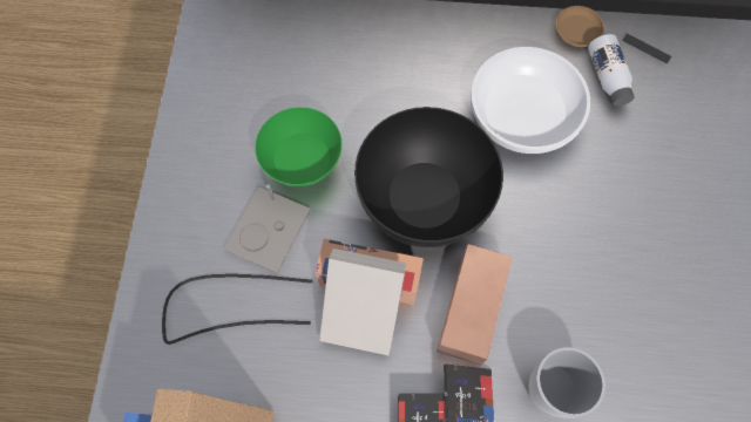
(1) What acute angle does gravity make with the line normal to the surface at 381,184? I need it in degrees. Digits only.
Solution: 37
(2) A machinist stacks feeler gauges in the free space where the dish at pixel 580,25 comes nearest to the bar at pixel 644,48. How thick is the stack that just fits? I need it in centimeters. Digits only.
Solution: 3
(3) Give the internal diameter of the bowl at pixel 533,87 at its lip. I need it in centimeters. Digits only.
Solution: 16
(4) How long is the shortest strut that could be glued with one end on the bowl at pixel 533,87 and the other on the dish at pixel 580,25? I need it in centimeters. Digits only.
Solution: 5
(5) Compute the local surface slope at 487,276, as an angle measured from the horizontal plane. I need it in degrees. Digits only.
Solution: 0
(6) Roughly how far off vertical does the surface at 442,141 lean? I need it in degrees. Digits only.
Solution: 40
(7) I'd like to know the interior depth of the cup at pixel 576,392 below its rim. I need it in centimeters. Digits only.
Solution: 8
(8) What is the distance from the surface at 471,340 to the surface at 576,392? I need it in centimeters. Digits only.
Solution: 15
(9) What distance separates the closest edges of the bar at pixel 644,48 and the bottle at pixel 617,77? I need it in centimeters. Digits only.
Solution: 3
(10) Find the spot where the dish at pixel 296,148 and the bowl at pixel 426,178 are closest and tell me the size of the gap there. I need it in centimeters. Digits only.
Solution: 3
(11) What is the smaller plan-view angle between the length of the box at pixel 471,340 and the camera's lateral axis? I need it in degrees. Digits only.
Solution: 73
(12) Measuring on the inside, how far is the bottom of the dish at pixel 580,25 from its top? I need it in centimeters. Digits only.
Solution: 1
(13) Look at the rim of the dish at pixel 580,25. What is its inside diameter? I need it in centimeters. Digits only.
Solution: 7
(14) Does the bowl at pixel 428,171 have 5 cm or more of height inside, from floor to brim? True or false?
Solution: true
